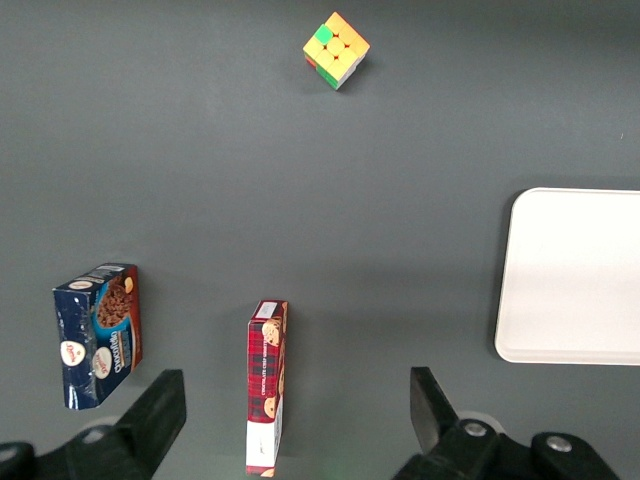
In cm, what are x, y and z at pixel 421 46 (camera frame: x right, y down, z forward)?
(13.0, -26.3, 51.0)

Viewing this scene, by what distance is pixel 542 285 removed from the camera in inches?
22.57

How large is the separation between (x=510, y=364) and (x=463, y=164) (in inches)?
12.62

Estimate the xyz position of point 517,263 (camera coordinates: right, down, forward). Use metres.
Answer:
(0.285, 0.027, 0.565)

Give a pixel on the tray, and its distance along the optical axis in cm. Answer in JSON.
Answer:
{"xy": [575, 275], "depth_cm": 57.1}

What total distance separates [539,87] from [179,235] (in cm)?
53.9

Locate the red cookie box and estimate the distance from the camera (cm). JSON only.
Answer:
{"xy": [266, 385], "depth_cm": 50.9}

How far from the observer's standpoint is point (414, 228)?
55.8cm

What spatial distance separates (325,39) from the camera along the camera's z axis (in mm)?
457

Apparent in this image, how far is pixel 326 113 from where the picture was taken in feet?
1.72

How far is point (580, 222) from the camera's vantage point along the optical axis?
555 millimetres

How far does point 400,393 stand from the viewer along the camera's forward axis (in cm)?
61.2

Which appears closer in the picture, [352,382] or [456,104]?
[456,104]

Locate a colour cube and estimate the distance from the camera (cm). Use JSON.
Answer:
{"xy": [336, 48], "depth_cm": 45.8}

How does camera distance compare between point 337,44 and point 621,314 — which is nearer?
point 337,44

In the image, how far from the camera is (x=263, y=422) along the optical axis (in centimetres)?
51.5

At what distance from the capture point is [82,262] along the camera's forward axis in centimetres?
56.4

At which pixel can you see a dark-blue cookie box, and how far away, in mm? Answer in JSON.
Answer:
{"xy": [98, 335], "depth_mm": 489}

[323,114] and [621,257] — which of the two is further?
[621,257]

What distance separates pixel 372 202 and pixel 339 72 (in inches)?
6.98

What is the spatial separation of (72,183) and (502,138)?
0.60 meters
